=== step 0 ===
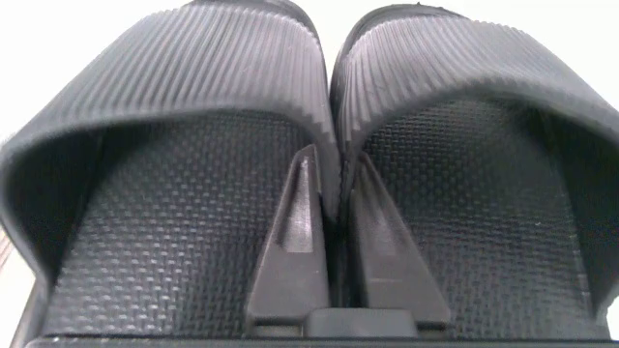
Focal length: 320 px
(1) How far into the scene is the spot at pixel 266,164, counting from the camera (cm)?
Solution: 13.7 centimetres
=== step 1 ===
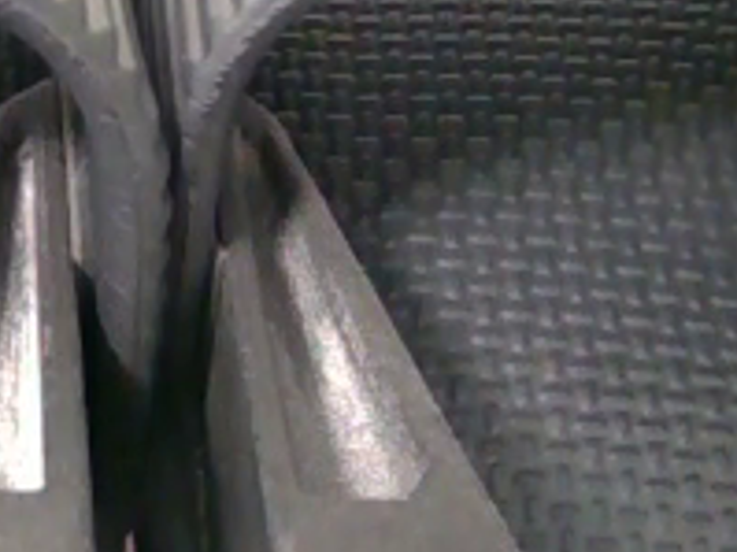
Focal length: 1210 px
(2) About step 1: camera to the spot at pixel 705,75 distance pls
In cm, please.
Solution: 14.1 centimetres
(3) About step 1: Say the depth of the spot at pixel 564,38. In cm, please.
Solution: 13.7 centimetres
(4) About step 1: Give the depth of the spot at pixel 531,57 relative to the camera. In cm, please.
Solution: 13.5 centimetres
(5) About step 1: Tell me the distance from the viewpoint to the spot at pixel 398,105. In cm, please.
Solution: 12.6 centimetres
